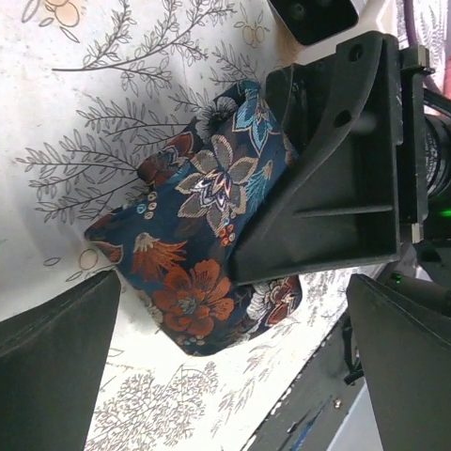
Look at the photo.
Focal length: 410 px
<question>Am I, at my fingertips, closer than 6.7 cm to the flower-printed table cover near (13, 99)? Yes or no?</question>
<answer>no</answer>
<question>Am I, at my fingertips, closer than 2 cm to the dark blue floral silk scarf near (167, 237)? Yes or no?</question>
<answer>no</answer>
